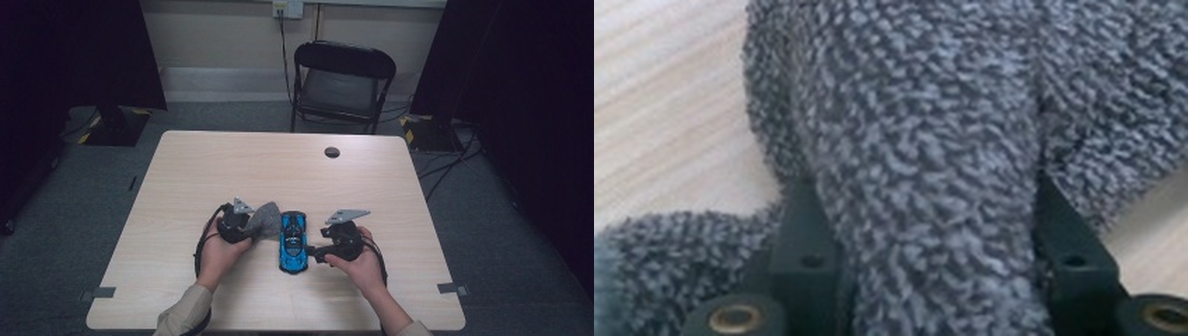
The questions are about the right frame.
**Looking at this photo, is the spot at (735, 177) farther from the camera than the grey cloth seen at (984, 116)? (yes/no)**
yes

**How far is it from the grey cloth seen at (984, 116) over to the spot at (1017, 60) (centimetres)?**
1.1 centimetres

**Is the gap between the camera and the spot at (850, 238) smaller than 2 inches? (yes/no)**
no

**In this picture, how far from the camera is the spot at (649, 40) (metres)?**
0.138 metres

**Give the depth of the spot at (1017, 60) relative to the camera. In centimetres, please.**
8.5 centimetres

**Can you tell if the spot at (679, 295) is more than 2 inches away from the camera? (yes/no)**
yes

